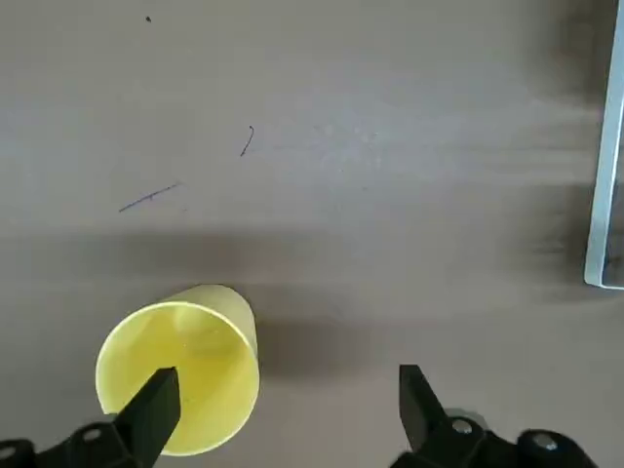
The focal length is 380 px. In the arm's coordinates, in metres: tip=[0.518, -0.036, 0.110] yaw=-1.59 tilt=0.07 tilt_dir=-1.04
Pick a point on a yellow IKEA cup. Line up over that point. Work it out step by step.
Yellow IKEA cup: pixel (200, 331)
Going straight down, the gripper lands at: (292, 302)
Gap right in the picture ≈ -0.064 m
Gap up in the picture ≈ -0.018 m
Picture right, in the arm's axes = (cos(yaw), sin(yaw)) = (cos(-1.59), sin(-1.59)) = (-0.019, -1.000)
Picture up, in the arm's axes = (-sin(yaw), cos(yaw)) = (1.000, -0.019)
Move = gap right * picture right + gap up * picture up = -0.064 * (-0.019, -1.000) + (-0.018) * (1.000, -0.019) = (-0.017, 0.064) m
Target = tip + move = (0.518, -0.036) + (-0.017, 0.064) = (0.501, 0.028) m
Length of the move = sqrt((-0.017)^2 + 0.064^2) = 0.066 m
Lined up before the move (within 0.02 m)? 0.066 >= 0.02, so no
